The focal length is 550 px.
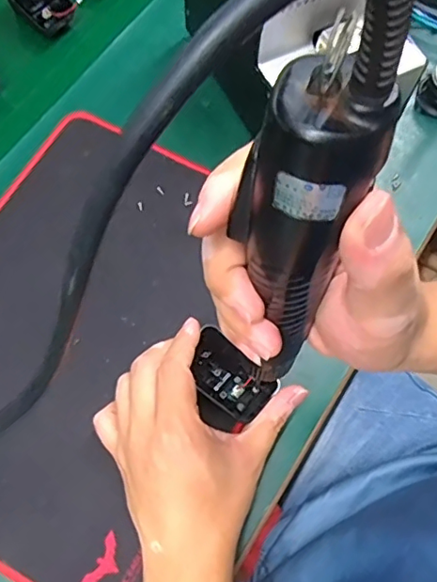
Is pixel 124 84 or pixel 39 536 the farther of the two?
pixel 124 84

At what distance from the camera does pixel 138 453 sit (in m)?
0.343

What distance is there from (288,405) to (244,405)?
3.3 cm

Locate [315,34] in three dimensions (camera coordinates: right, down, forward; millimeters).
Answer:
(74, -195, 429)

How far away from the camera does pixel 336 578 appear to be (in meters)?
0.395

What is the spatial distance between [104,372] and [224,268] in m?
0.211

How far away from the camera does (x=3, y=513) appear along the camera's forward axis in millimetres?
377

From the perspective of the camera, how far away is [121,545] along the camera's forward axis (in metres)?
0.376

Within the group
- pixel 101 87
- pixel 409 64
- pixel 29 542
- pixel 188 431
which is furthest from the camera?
pixel 101 87

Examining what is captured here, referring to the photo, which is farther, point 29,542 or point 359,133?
point 29,542

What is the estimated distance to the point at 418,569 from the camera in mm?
320

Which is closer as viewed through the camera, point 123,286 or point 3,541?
point 3,541

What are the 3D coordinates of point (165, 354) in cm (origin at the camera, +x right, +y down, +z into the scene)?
(-3.5, 4.3, 36.8)

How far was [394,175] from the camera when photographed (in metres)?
0.486

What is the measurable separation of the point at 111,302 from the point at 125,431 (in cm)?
11.3

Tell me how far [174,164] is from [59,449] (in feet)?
0.830

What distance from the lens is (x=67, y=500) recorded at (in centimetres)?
38.5

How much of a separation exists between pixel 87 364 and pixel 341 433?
0.891ft

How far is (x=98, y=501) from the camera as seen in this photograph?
0.387m

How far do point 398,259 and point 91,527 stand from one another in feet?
0.981

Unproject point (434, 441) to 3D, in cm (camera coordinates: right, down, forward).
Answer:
(20.4, 14.2, 51.9)

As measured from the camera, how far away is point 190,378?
35.2 cm

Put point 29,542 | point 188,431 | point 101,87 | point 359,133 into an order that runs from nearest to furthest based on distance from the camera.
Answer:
point 359,133 → point 188,431 → point 29,542 → point 101,87
